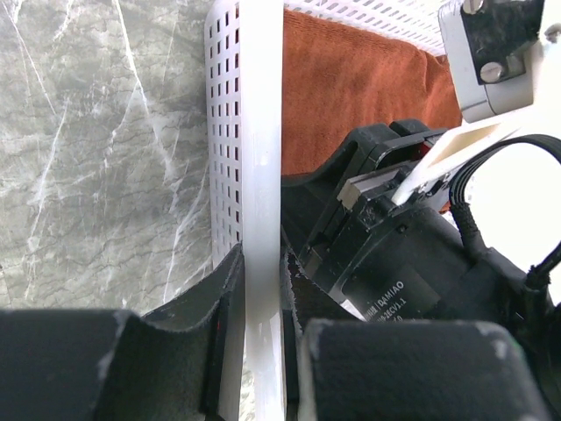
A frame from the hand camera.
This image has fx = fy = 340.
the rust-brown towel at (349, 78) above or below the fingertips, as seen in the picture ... Above.
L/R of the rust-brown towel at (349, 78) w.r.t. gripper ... Right.
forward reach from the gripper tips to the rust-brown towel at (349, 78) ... 16.9 centimetres.
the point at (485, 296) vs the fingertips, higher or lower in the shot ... Lower.
